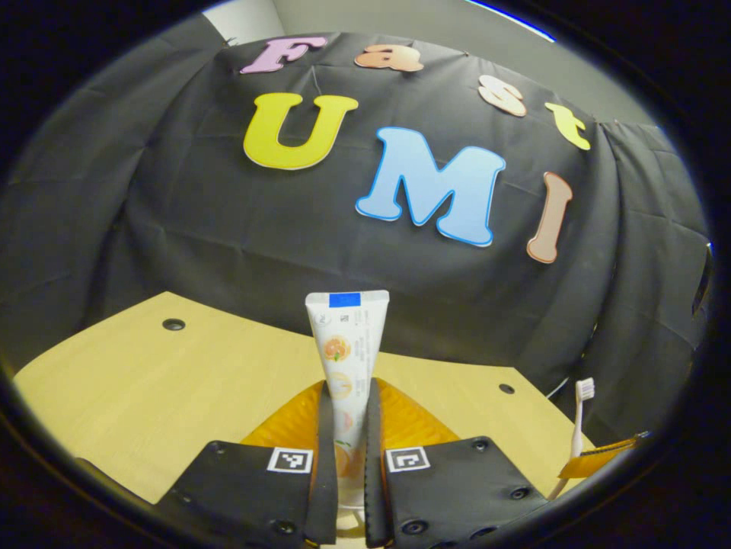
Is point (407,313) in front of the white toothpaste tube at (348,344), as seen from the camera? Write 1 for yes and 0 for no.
0
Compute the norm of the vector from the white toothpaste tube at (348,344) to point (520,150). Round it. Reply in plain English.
Taking depth into account, the white toothpaste tube at (348,344) and point (520,150) are 88 cm apart.
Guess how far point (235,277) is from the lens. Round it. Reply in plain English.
The estimated depth of point (235,277) from the camera is 64 cm.
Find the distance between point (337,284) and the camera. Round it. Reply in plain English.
The distance from the camera to point (337,284) is 65 cm.
